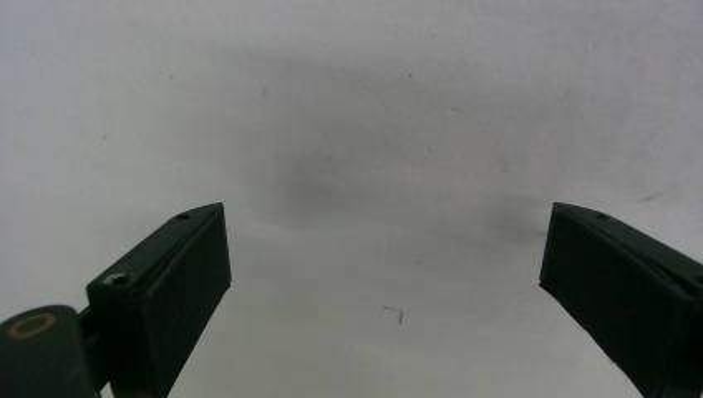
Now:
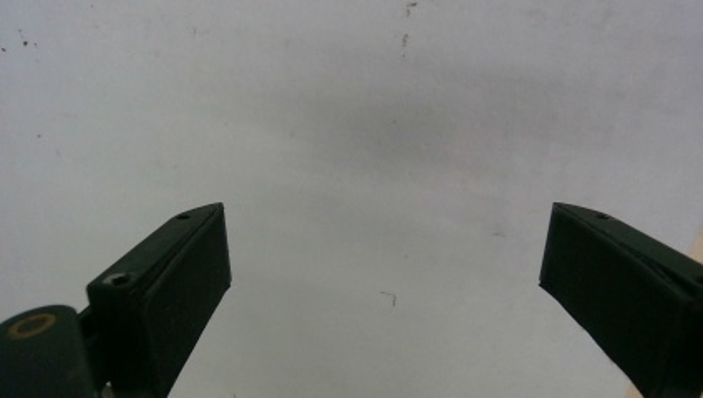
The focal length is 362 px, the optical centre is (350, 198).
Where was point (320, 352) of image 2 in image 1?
[304, 377]
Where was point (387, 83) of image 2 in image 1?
[401, 17]
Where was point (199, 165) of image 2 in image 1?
[137, 134]
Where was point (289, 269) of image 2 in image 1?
[262, 275]
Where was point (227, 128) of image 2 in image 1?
[174, 82]
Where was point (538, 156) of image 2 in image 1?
[611, 126]
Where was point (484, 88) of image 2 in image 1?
[543, 25]
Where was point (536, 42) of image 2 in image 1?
out of view
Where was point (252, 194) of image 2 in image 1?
[211, 175]
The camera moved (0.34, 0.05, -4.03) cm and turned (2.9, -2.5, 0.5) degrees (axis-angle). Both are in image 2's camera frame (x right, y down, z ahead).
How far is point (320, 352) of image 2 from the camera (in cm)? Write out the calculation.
In image 1: (304, 377)
Lens distortion: small
Corrected for the turn = (304, 377) rotated by (-2.9, 2.5, -0.5) degrees = (321, 400)
Shift in y = 400 - 352 = 48 px
Pixels from centre = 400 - 198 = 202 px
Depth = (focal length × move down - pixels from centre × move ahead) / shift = (362 × 0.05 - 202 × (-4.03)) / 48 = (18.1 - (-814.06)) / 48 = 832.16 / 48 = 17.3 cm
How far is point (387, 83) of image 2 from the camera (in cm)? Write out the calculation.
In image 1: (401, 17)
Lens distortion: small
Corrected for the turn = (401, 17) rotated by (-2.9, 2.5, -0.5) degrees = (414, 38)
Shift in y = 38 - 83 = -45 px
Pixels from centre = 38 - 198 = -160 px
Depth = (focal length × move down - pixels from centre × move ahead) / shift = (362 × 0.05 - (-160) × (-4.03)) / (-45) = (18.1 - 644.8) / (-45) = -626.7 / (-45) = 13.9 cm
